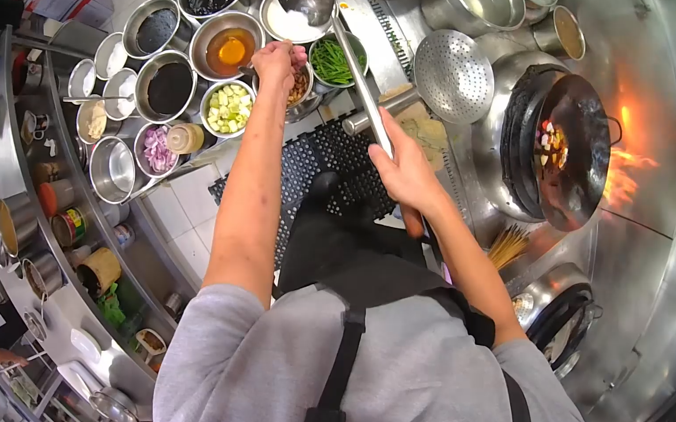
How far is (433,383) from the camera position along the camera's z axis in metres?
0.198

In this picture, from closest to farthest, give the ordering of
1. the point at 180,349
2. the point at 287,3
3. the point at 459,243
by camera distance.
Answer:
the point at 180,349 → the point at 459,243 → the point at 287,3

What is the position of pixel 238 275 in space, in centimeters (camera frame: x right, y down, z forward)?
(-11.6, 7.6, 29.6)

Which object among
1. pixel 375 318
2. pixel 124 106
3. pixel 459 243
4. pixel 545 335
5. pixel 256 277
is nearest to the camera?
pixel 375 318

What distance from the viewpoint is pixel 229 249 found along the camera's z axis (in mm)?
325

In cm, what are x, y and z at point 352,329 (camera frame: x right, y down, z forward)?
(1.4, 11.1, 23.5)

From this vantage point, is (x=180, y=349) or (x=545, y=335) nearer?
(x=180, y=349)

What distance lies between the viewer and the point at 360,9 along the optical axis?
0.486 meters

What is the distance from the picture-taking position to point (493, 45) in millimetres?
572

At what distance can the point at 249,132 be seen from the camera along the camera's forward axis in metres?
0.379

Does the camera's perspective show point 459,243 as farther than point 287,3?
No

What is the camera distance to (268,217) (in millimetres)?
371

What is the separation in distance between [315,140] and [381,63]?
74.9 centimetres

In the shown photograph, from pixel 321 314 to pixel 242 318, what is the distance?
0.081m

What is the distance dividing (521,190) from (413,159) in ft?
1.501

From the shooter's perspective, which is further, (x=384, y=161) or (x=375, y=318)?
(x=384, y=161)

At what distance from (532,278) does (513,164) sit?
47.8 cm

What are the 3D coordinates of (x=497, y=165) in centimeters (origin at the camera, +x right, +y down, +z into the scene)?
(42.0, -11.7, 61.7)

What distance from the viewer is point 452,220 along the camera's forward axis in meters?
0.341

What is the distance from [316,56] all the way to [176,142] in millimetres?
314

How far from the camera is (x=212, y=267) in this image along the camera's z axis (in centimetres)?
30.4

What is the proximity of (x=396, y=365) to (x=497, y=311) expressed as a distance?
0.210 m

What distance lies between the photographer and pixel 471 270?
1.125ft
